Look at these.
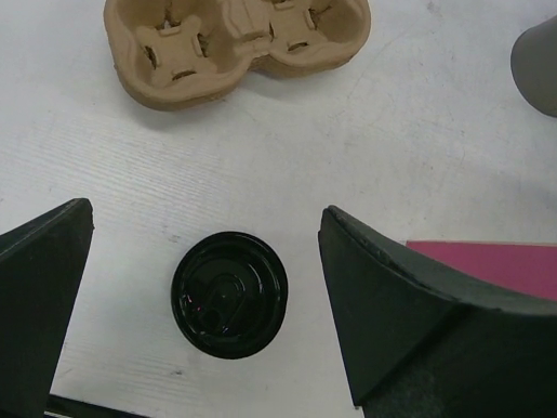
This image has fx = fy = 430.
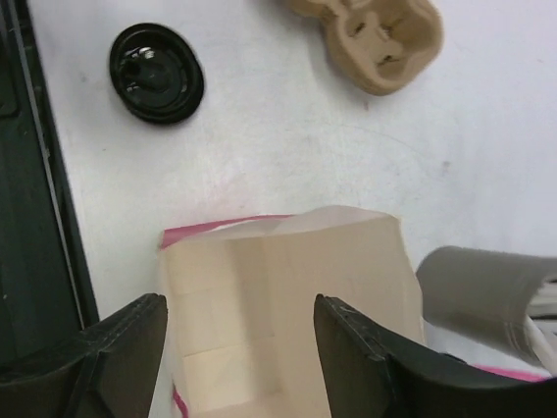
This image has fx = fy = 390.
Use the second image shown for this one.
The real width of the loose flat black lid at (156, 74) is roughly 9 centimetres.
